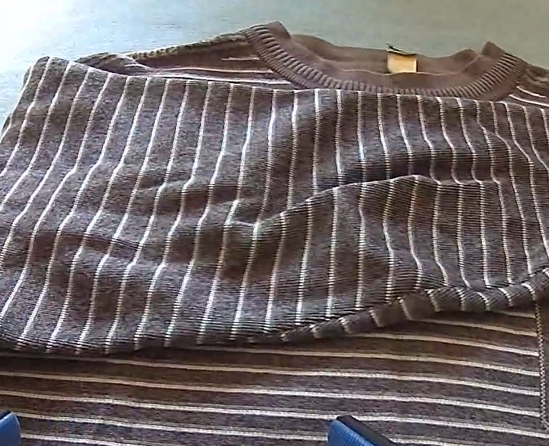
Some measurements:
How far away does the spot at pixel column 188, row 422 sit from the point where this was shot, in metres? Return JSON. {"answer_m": 0.213}
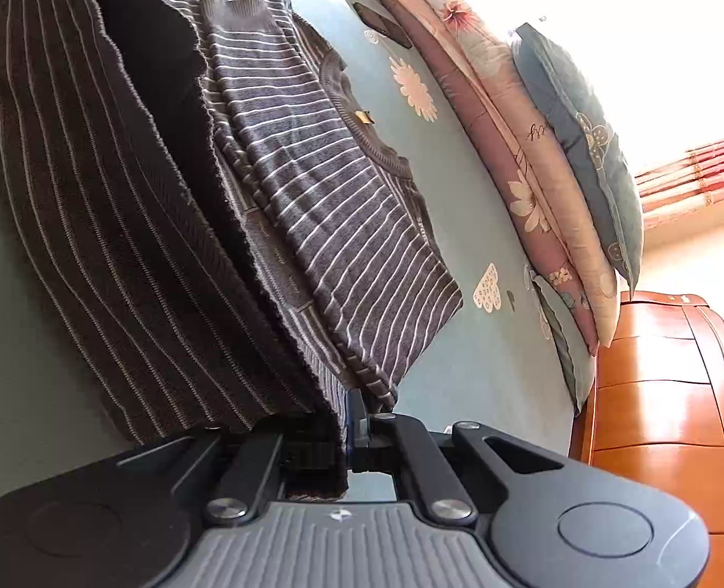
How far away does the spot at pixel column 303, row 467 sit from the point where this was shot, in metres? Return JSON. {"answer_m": 0.089}
